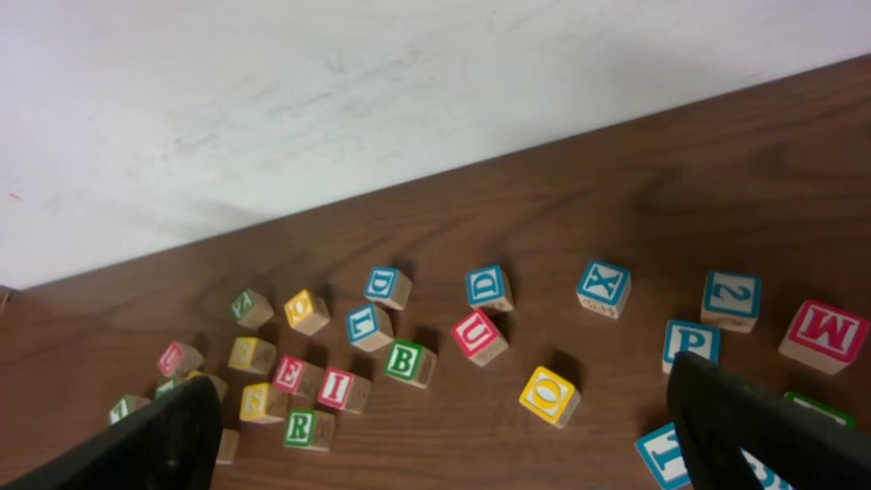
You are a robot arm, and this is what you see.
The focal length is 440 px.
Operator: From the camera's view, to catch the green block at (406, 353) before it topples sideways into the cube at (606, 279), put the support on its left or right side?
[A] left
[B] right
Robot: B
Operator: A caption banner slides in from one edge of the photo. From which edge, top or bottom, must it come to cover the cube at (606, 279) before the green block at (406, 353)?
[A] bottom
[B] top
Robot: B
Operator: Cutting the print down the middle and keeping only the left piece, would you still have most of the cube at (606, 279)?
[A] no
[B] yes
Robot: A
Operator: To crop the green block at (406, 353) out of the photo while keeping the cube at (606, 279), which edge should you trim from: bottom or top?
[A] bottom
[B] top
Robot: A
